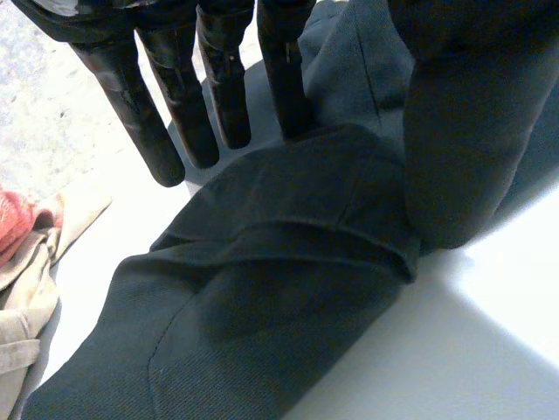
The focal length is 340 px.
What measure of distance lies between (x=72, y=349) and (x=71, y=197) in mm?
196

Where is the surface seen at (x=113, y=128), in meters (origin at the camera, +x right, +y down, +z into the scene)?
(-0.298, -0.152, 0.611)

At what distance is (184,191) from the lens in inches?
11.37

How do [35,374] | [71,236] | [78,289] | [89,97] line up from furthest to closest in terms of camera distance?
[89,97]
[71,236]
[78,289]
[35,374]

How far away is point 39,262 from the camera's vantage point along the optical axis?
0.260 m

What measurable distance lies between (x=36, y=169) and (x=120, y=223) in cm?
40.7

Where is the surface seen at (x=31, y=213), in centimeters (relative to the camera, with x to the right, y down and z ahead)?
(-21.4, 0.1, 29.3)

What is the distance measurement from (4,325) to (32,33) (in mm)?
543

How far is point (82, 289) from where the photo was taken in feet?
0.760

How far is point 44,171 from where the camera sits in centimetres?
58.8

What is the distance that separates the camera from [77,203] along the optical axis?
32.5cm

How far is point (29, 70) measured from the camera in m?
0.535

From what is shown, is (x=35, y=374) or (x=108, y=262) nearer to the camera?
(x=35, y=374)

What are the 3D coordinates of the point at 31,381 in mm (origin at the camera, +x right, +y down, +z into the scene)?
(-125, 85, 172)

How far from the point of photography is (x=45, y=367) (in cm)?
17.8

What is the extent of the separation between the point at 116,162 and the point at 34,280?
0.323 meters

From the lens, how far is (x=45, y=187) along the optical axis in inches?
23.51

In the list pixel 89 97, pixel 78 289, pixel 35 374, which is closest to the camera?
pixel 35 374

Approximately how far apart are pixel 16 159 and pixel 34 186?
51mm

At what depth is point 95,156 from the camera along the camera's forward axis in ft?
2.014

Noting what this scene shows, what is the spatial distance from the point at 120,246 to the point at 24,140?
0.451 m

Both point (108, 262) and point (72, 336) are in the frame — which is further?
point (108, 262)
